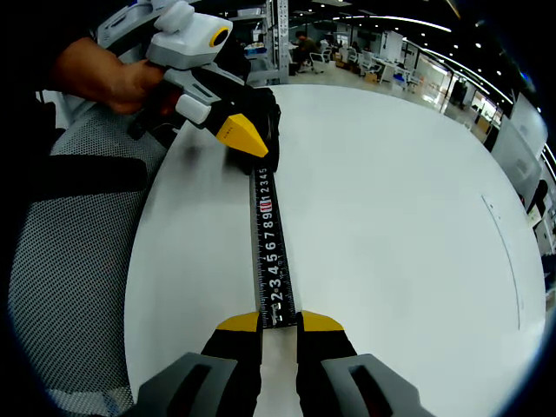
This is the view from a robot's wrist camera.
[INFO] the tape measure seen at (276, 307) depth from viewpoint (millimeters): 108
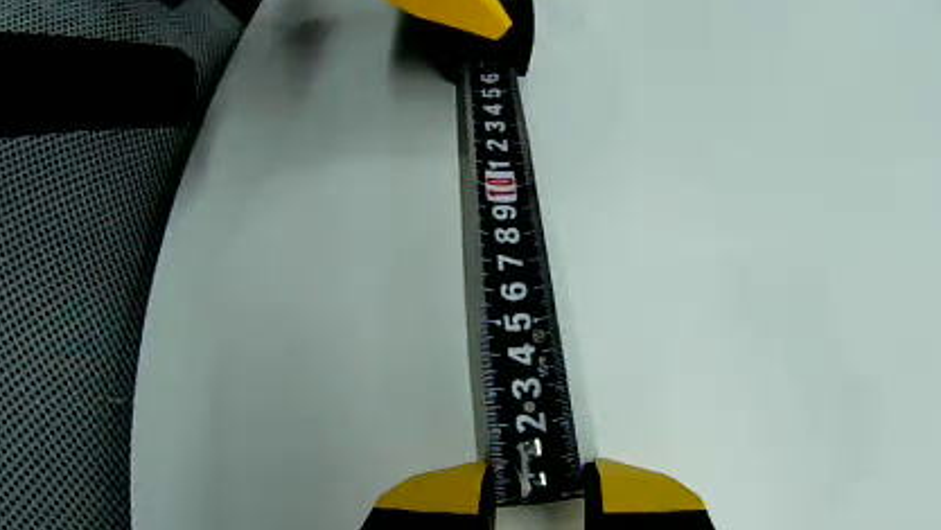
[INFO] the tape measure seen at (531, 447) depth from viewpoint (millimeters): 108
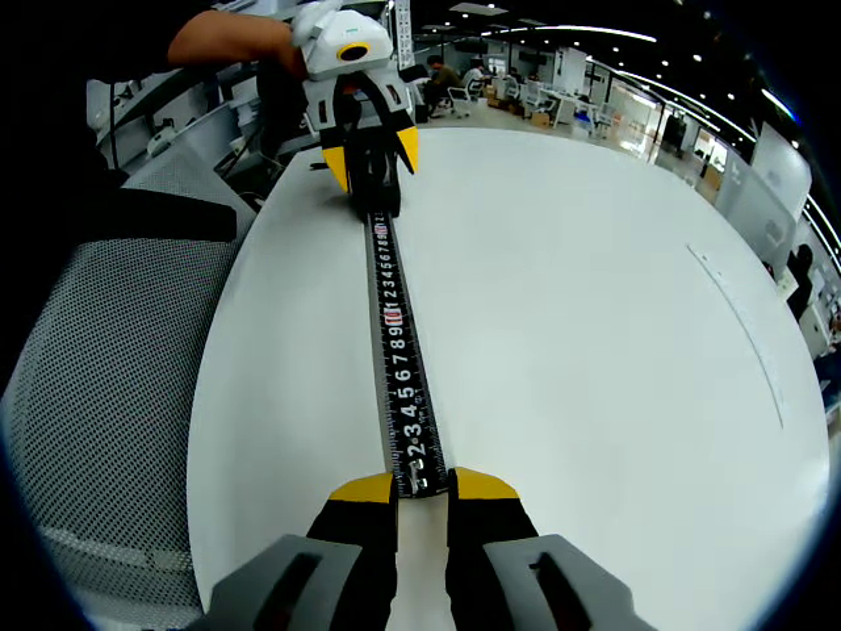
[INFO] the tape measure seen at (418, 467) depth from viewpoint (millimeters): 119
